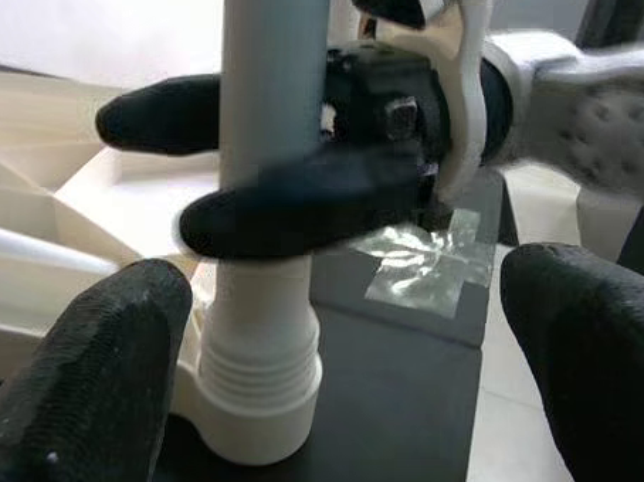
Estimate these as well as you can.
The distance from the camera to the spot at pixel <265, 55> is 0.19 m.
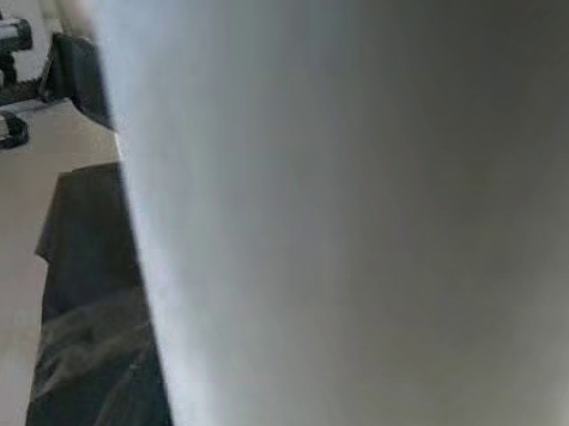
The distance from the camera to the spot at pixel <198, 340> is 0.06 m.
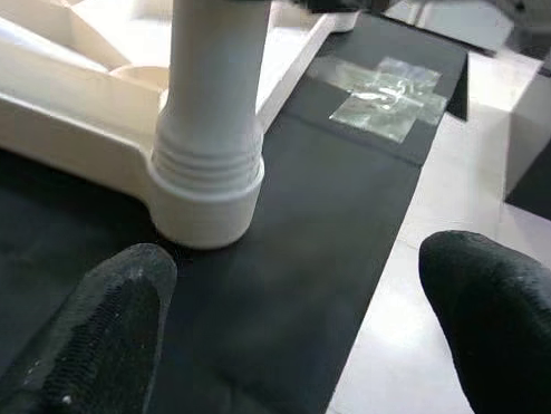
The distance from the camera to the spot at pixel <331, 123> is 0.38 m.
